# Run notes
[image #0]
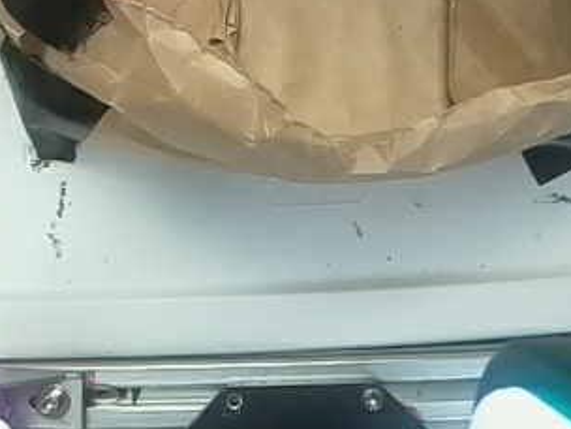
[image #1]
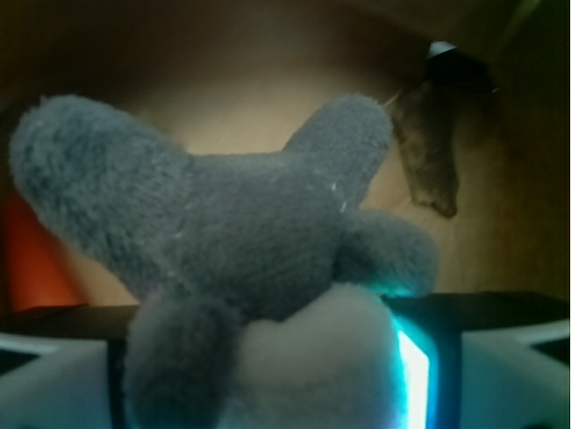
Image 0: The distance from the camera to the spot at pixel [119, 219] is 289 mm.
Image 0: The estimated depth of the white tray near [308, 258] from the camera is 295 mm.
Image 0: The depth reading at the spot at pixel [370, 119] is 301 mm.
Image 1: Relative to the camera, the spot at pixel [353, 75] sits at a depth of 156 mm.
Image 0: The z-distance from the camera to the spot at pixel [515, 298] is 300 mm.
